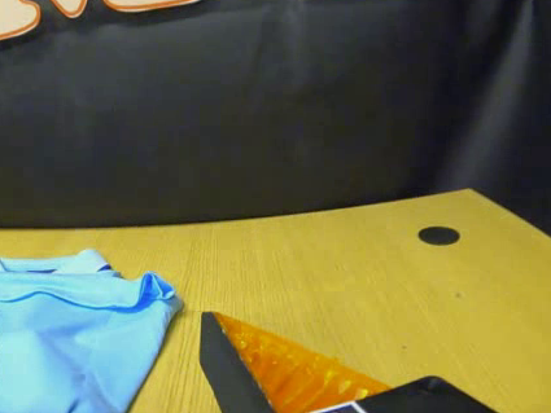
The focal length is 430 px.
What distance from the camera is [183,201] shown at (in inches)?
23.09

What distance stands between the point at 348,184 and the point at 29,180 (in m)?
0.479

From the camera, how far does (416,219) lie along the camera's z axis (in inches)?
22.79

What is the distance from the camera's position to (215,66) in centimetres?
51.6

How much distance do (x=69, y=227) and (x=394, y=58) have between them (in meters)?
0.576

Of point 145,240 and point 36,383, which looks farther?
point 145,240

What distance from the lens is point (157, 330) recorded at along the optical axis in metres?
0.342

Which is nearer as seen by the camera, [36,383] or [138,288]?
[36,383]

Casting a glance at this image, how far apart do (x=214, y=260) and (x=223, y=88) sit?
0.253m

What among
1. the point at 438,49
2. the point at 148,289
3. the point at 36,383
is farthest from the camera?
the point at 438,49

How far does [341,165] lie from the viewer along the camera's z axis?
614mm

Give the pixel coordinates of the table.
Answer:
(432,319)

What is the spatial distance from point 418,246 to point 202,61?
0.386 metres

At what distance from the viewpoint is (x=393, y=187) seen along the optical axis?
2.153ft

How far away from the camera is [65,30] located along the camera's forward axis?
447mm

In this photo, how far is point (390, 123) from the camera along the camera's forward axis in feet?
2.004

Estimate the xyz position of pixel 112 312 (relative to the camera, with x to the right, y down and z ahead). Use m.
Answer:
(-0.146, 0.119, 0.363)

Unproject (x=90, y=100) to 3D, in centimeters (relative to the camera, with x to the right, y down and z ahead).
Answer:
(-24.2, -16.1, 49.4)
